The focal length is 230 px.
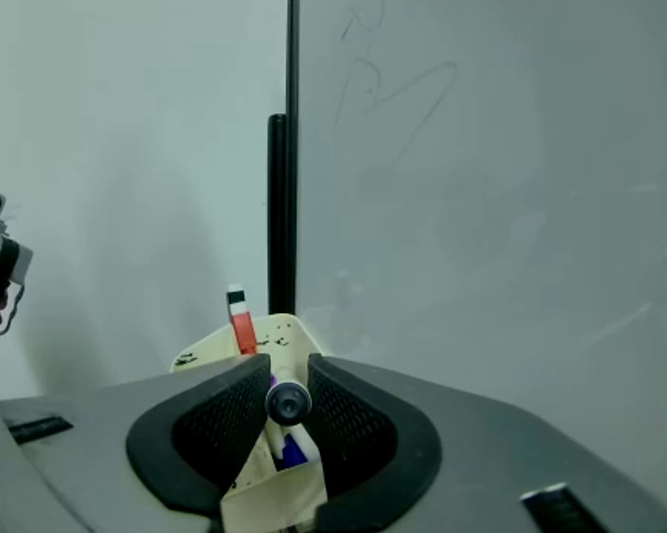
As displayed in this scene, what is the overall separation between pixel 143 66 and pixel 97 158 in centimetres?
25.0

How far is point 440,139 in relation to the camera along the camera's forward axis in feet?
0.21

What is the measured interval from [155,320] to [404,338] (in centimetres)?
64.3

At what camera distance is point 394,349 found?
0.305ft

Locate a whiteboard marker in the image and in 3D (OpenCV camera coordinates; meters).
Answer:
(289, 404), at (-0.018, 0.063, 0.097)

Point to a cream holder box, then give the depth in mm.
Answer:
(268, 346), 194 mm

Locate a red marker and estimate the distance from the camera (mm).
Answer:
(242,327), 148 mm

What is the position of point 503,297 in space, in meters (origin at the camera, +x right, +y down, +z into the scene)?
(0.044, 0.009, 0.055)

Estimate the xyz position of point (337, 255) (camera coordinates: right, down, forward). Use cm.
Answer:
(0.2, -0.6, 12.5)

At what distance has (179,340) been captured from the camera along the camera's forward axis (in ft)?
1.78

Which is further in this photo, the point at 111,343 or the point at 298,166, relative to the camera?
the point at 111,343

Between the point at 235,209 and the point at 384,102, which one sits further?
the point at 235,209

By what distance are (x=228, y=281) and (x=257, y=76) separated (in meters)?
0.56

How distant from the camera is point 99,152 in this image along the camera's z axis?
0.32 m

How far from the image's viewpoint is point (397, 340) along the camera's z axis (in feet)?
0.30

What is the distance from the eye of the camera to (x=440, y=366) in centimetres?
7.4

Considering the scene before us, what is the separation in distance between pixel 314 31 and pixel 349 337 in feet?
0.63

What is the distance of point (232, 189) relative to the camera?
518 millimetres

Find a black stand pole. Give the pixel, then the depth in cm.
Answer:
(280, 217), 17.9 cm

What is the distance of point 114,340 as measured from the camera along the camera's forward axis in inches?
17.46

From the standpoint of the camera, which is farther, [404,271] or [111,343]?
[111,343]
